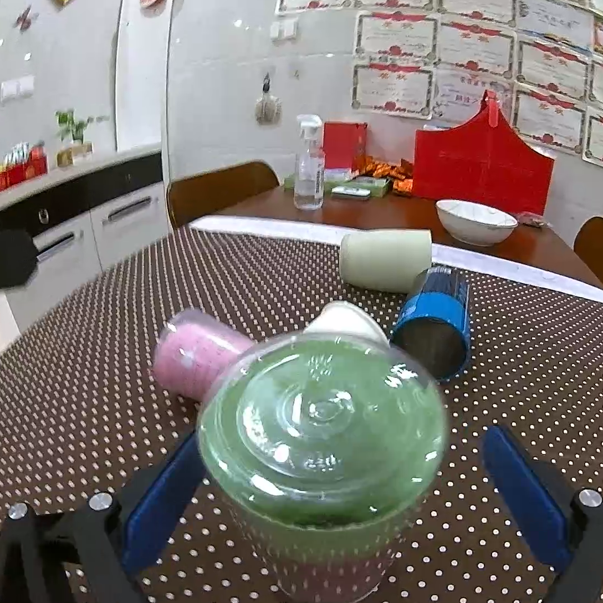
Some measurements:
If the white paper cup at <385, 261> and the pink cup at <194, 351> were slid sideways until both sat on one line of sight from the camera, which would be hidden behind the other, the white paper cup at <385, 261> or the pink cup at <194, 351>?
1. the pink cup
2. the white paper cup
2. the white paper cup

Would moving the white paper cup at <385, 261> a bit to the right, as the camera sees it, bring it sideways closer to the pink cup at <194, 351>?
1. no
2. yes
1. no

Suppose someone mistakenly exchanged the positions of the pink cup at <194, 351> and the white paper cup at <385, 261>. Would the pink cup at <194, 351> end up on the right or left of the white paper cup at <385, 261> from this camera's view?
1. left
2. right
2. right

